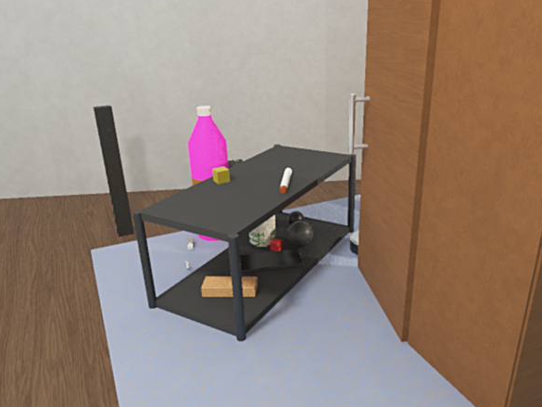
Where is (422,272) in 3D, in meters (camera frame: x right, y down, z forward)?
(0.227, 0.102, 0.704)

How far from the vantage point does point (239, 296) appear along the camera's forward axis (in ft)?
2.515

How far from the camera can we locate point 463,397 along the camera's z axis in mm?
661

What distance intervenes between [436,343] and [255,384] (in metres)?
0.279

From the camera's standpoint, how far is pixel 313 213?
128.1 cm

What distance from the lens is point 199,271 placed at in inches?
39.24

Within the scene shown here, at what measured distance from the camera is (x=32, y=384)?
6.238ft

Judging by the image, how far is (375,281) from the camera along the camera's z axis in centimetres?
88.7

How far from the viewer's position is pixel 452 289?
0.646m

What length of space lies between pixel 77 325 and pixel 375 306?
1.794 metres

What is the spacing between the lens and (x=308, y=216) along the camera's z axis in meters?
1.266

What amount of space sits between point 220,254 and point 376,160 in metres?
0.419

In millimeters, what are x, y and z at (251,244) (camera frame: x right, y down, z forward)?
(-44, 94, 1100)

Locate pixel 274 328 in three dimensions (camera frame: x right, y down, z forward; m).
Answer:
(0.007, 0.218, 0.828)

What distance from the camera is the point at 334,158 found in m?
1.082

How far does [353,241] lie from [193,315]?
394 millimetres

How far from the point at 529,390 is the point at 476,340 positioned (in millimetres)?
88
